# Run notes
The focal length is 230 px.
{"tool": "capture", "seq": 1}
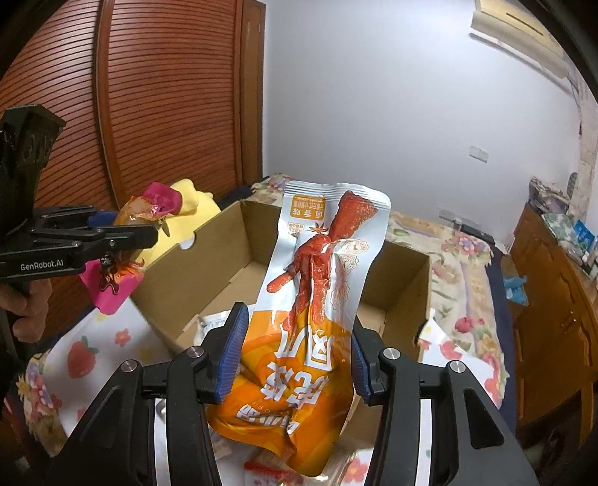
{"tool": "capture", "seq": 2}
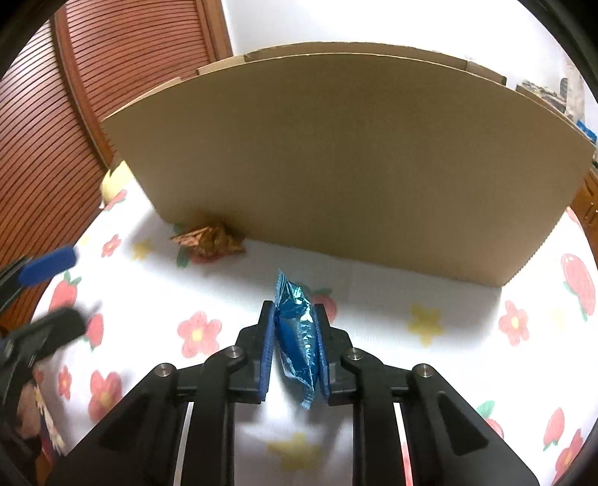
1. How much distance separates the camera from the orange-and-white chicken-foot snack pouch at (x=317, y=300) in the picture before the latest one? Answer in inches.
4.4
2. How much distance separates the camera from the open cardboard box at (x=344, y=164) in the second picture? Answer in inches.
3.9
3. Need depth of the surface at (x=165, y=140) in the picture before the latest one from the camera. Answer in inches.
30.1
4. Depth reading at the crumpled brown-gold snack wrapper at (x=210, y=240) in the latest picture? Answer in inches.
6.6
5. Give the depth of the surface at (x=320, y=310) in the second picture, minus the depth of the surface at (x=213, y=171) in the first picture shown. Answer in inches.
-38.2
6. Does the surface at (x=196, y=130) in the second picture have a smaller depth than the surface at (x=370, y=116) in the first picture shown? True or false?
True
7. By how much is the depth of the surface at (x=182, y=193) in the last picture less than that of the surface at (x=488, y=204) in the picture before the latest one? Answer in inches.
51.7
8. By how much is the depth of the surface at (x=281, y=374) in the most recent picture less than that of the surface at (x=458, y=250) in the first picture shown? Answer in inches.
34.8
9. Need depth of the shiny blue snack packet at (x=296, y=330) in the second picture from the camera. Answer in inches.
3.9
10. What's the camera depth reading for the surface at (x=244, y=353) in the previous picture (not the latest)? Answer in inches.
4.0
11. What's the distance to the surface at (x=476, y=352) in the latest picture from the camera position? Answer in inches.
4.0
